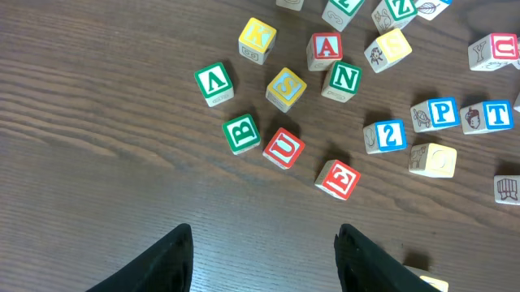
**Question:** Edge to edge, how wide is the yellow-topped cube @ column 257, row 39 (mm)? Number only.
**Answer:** 33

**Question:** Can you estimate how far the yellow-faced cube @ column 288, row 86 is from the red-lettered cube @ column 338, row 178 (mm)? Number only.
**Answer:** 103

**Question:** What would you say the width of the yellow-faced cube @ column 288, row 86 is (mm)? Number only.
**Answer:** 37

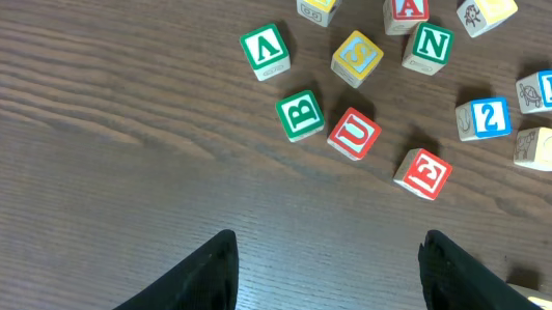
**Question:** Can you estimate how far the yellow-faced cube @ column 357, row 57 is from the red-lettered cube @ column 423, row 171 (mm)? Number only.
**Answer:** 101

